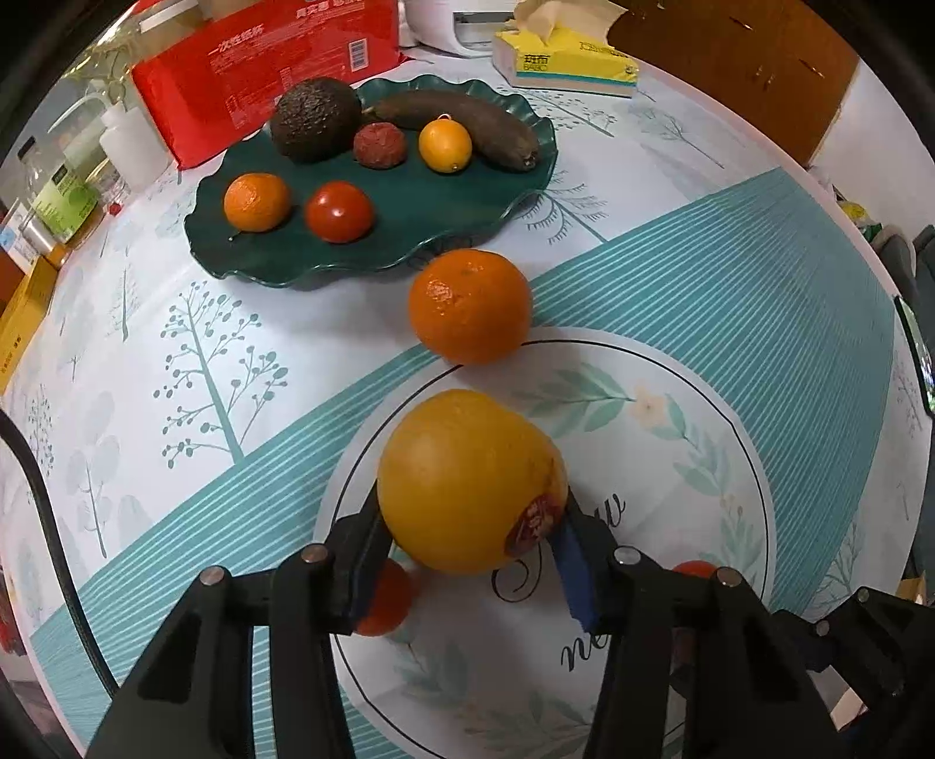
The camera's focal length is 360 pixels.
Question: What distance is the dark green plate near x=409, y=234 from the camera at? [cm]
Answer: 15.8 cm

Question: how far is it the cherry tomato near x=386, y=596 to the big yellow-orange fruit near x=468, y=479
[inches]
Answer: 1.9 in

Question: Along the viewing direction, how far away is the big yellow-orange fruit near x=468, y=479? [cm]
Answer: 8.1 cm

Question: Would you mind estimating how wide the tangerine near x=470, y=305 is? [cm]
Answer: 4.5 cm

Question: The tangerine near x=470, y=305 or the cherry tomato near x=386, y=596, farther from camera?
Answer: The tangerine

